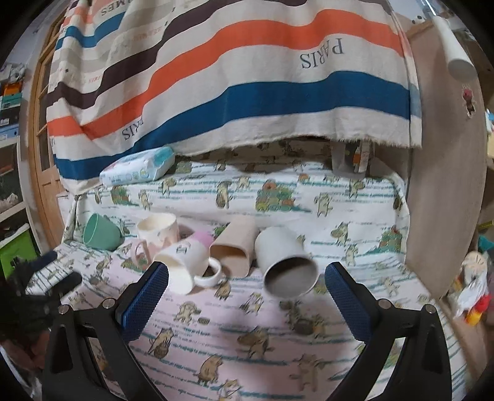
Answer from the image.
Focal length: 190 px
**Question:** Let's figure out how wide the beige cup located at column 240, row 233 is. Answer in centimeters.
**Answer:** 6.6 centimetres

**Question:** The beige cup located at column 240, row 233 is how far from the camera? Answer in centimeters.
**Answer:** 33.3 centimetres

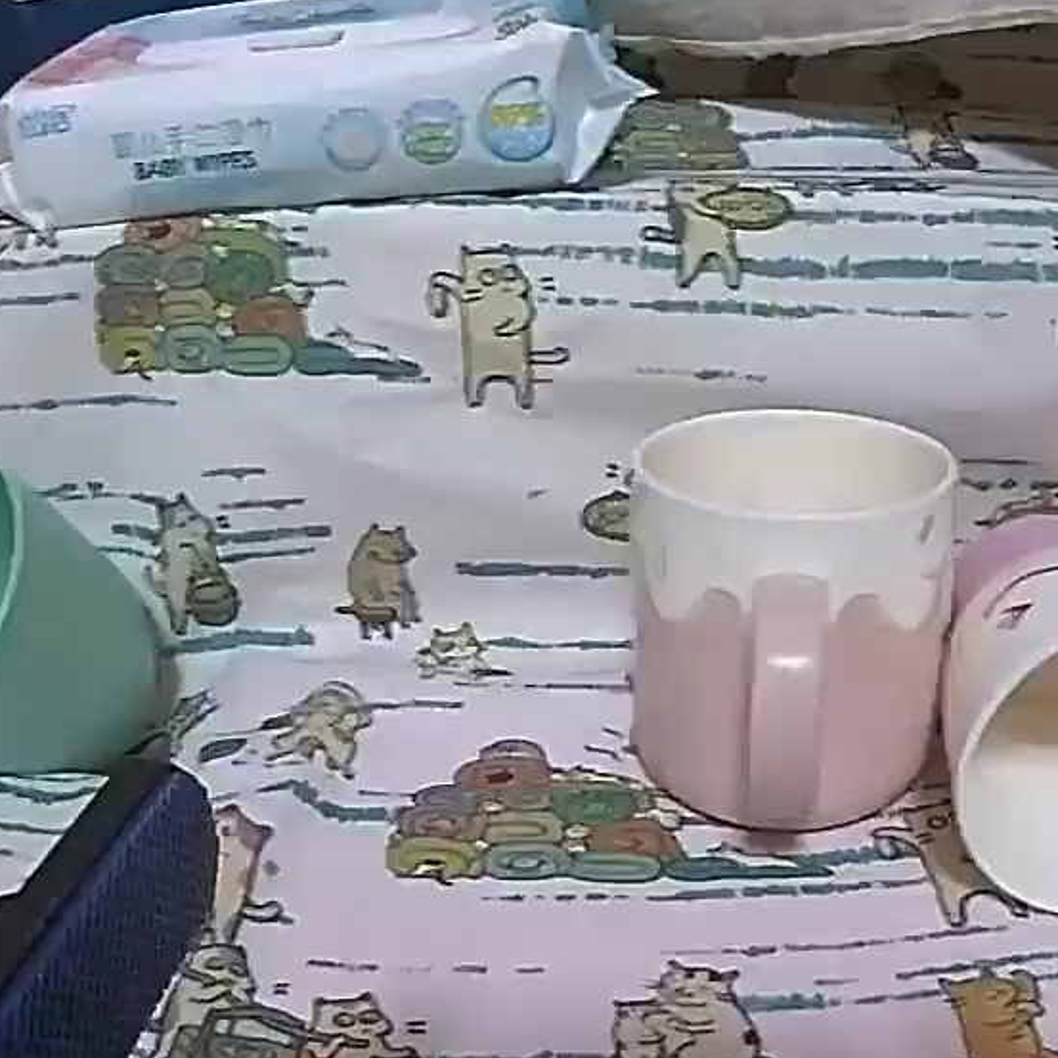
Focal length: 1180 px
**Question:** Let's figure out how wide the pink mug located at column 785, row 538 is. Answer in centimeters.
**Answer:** 7.6 centimetres

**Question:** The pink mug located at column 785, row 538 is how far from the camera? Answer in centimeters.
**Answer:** 26.2 centimetres

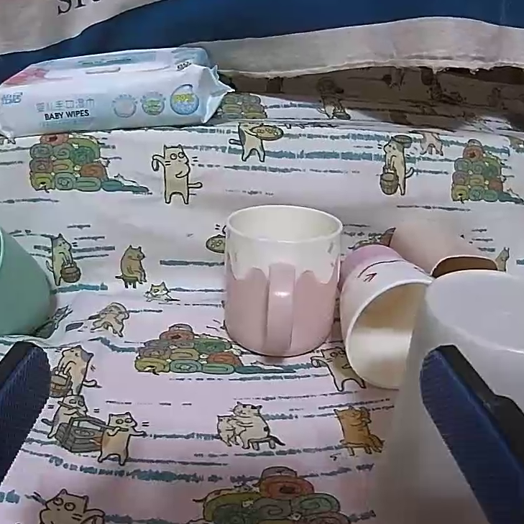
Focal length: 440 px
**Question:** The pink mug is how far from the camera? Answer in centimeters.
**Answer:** 27.6 centimetres

